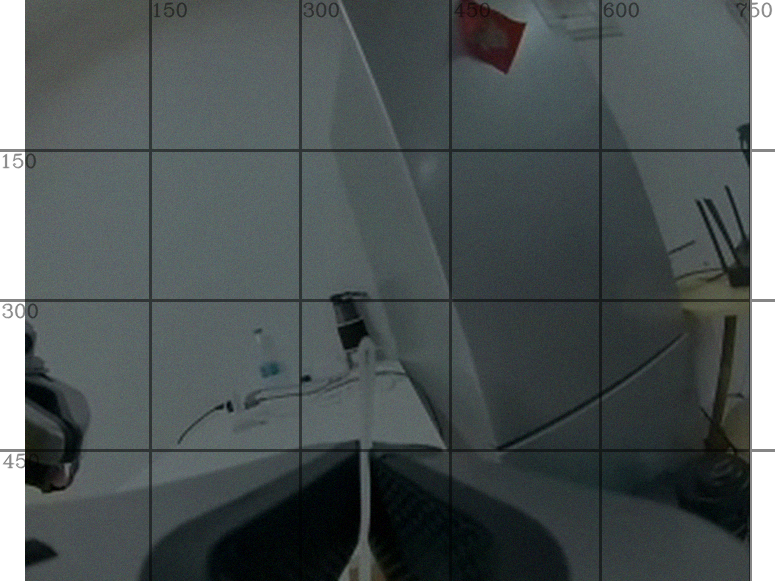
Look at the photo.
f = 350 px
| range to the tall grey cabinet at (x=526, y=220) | 54.6 cm |
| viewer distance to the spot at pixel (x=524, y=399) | 52.1 cm |
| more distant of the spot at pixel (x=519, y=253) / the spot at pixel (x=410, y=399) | the spot at pixel (x=410, y=399) |
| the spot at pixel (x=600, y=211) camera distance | 58.6 cm |
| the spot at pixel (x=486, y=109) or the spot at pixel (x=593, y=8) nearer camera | the spot at pixel (x=486, y=109) |
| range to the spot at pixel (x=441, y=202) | 51.8 cm |
